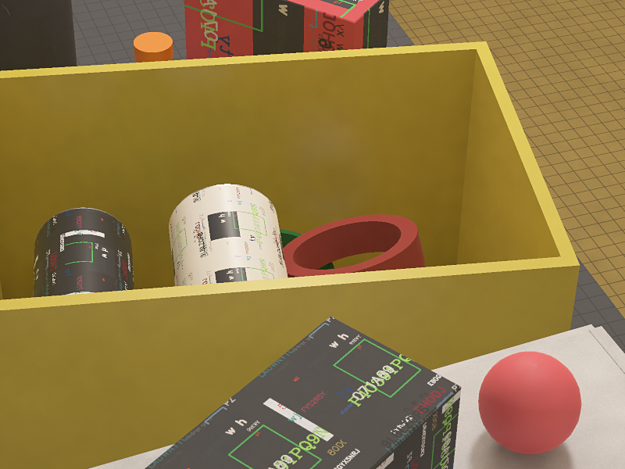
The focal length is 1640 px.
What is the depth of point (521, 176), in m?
1.089
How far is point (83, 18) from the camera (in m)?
1.641
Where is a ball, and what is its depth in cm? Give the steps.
Position in the image: (530, 402)
Edge pixels: (506, 448), (552, 357)
Size in pixels = sqrt((552 - 506)^2 + (448 - 357)^2) = 102 px
Real size ≈ 4.5 cm
Distance from the camera = focal length * real size / size in pixels = 1640 * 4.5 / 102 = 72.4 cm
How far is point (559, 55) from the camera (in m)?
2.765
